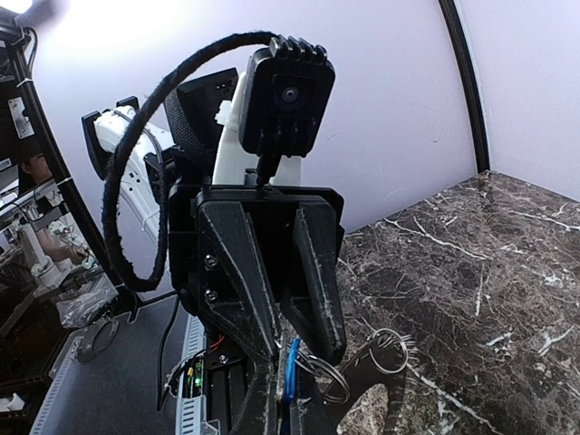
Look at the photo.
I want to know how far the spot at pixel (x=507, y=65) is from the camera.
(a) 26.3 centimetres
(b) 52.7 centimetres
(b) 52.7 centimetres
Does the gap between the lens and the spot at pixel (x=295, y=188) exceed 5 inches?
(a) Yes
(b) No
(a) Yes
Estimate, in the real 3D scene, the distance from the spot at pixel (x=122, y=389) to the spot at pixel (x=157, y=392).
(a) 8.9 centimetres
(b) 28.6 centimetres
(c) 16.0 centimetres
(a) 8.9 centimetres
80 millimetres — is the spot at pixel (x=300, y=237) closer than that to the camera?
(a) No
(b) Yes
(a) No
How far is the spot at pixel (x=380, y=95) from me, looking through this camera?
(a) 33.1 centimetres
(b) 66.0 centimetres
(b) 66.0 centimetres
